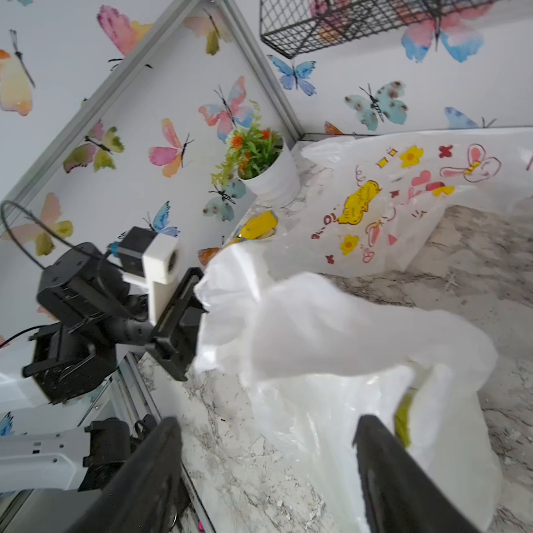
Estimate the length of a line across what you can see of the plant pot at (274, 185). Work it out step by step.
Physical size ≈ 10.4 cm
Opposite edges: (258, 198), (295, 166)
Apparent size = √((295 − 258)² + (198 − 166)²) = 49 px
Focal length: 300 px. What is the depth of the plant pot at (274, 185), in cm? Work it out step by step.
Depth = focal length × physical size / apparent size = 300 × 10.4 / 49 = 63.7 cm
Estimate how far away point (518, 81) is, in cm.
43.3
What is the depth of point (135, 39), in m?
0.598
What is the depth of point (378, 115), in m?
0.645
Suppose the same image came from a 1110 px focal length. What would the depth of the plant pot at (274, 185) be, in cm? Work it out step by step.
Depth = focal length × physical size / apparent size = 1110 × 10.4 / 49 = 235.6 cm
